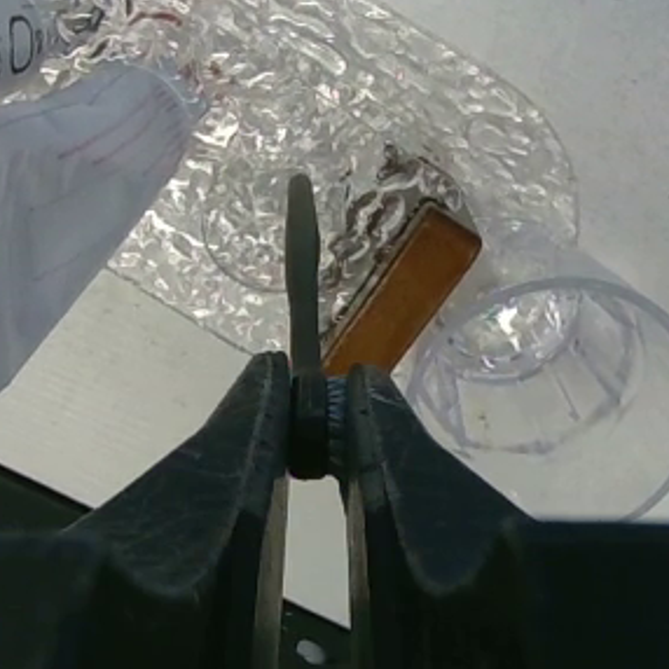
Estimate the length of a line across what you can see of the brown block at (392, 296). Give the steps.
Physical size ≈ 2.1 cm
Edges: (367, 277), (427, 322)
Apparent size = √((427 - 367)² + (322 - 277)²) = 75 px
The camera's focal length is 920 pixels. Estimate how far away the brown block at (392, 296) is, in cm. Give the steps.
Distance from the camera = focal length · physical size / apparent size = 920 · 2.1 / 75 = 25.8 cm
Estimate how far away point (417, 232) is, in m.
0.247
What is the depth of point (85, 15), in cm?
27.2
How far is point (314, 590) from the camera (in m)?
0.384
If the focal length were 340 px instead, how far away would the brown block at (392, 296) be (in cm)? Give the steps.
Distance from the camera = focal length · physical size / apparent size = 340 · 2.1 / 75 = 9.5 cm
